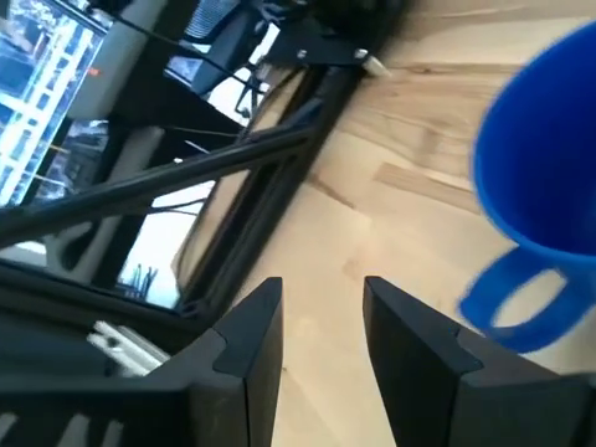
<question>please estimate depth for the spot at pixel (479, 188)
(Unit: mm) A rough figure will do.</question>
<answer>From the viewpoint of this photo, the spot at pixel (479, 188) is 149 mm away.</answer>
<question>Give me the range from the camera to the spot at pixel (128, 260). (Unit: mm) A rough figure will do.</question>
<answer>The z-distance from the camera to the spot at pixel (128, 260) is 648 mm.</answer>
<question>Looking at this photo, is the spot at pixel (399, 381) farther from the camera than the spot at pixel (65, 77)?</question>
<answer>nope</answer>
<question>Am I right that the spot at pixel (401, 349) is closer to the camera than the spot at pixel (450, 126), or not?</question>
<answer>yep</answer>
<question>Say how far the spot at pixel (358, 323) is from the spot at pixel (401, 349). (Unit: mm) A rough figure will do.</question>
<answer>The spot at pixel (358, 323) and the spot at pixel (401, 349) sit about 208 mm from each other.</answer>
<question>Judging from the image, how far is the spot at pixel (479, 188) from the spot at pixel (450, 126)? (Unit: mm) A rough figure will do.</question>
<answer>A string stretched from the spot at pixel (479, 188) to the spot at pixel (450, 126) would measure 155 mm.</answer>
